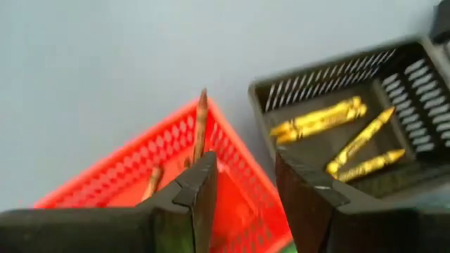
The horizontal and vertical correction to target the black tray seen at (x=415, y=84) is 0.157 m right and 0.019 m up.
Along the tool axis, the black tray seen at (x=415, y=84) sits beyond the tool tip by 0.102 m.
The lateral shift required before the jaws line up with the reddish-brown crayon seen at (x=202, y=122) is 0.026 m left.
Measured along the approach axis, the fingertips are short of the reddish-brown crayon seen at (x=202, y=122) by 0.062 m.
